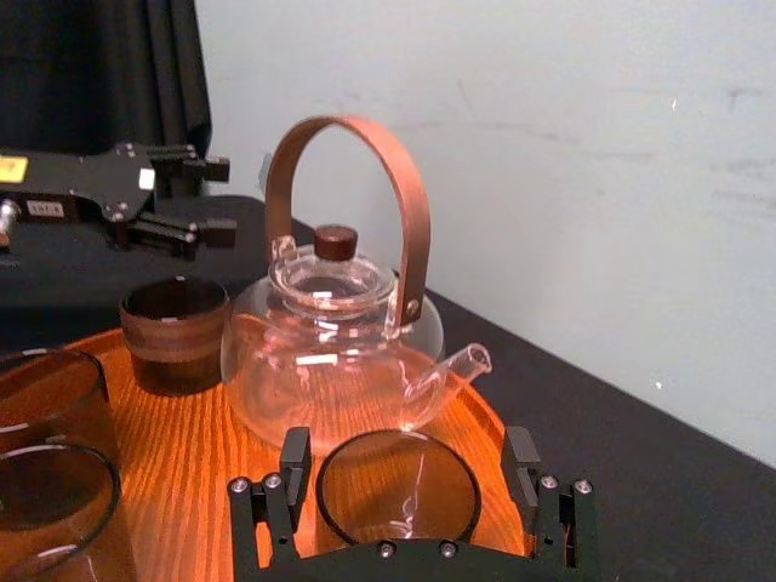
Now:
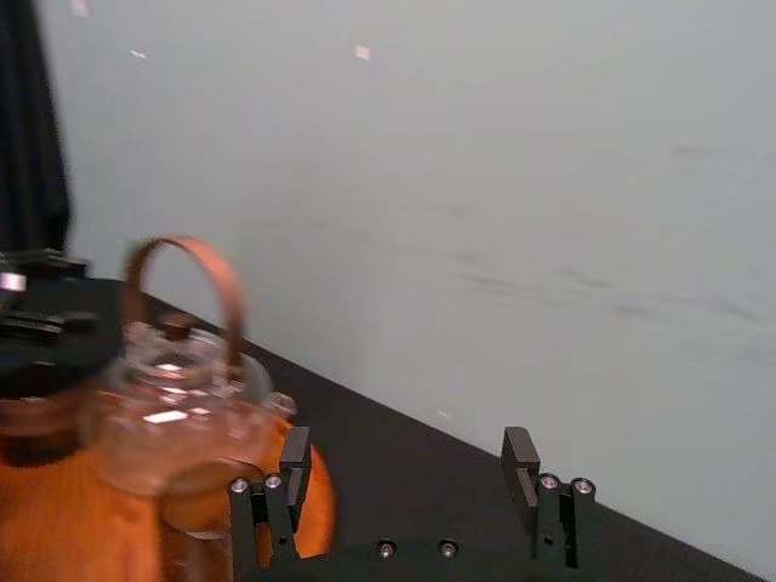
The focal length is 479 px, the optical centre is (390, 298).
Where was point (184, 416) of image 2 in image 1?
[336, 359]
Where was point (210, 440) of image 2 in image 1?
[367, 394]
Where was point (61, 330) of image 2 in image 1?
[196, 239]
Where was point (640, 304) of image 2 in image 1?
out of view
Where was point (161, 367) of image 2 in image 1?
[311, 293]
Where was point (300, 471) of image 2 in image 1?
on the gripper
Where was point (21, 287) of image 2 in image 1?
[152, 186]
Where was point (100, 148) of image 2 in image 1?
[239, 52]
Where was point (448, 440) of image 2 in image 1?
[658, 417]
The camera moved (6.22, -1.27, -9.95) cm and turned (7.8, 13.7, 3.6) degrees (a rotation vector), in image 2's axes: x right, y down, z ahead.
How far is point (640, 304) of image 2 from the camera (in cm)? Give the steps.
Match in image 1: out of view, so can't triangulate
Depth ~ 37.2 cm
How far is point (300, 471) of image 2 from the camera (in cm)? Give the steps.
Match in image 1: it moves with the camera, so can't triangulate
Depth ~ 15.9 cm
